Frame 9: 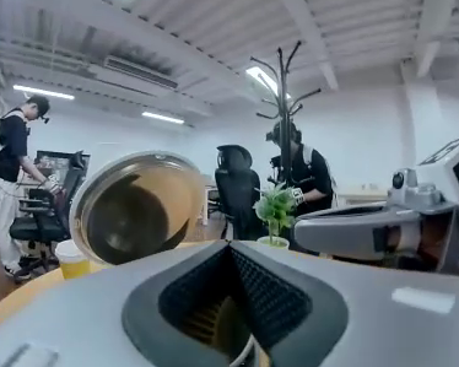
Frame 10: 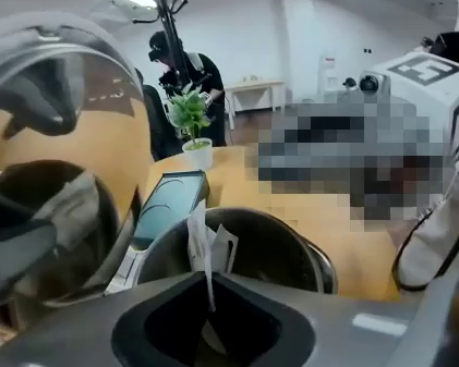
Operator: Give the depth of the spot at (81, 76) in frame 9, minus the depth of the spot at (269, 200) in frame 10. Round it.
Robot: 1.9 metres
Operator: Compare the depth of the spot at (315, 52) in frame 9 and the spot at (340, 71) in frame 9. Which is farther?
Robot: The spot at (340, 71) in frame 9
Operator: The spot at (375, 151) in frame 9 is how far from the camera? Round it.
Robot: Approximately 2.8 metres
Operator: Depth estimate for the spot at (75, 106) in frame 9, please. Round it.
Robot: Approximately 3.2 metres
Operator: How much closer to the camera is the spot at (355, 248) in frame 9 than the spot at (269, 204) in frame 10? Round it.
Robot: 0.3 metres
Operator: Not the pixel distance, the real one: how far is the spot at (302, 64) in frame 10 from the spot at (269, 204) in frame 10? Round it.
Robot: Approximately 3.6 metres
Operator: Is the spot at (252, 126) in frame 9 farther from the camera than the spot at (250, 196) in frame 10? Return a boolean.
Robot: True
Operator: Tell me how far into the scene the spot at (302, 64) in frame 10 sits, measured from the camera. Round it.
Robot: Approximately 2.8 metres
